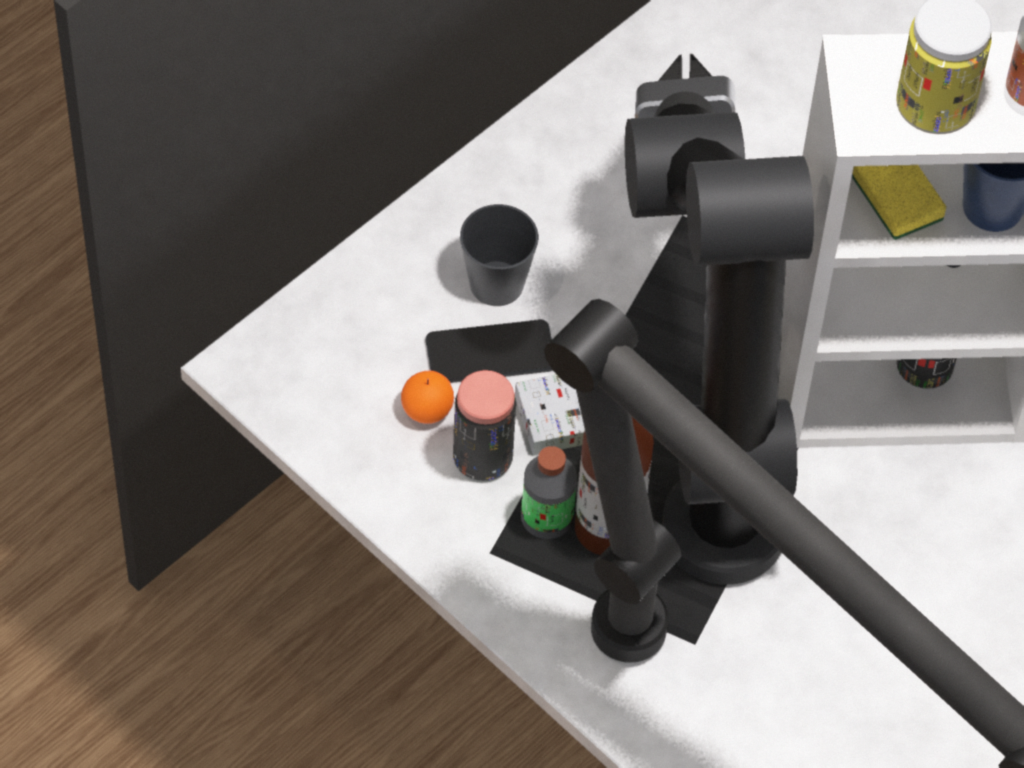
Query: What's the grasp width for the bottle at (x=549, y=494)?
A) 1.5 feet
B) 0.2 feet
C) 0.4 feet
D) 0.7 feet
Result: B) 0.2 feet
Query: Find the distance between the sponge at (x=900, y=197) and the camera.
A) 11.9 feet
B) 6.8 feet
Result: A) 11.9 feet
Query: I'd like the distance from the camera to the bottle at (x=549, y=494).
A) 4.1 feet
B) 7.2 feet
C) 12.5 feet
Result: C) 12.5 feet
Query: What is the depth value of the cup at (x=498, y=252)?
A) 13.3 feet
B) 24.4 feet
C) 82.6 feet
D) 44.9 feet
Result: A) 13.3 feet
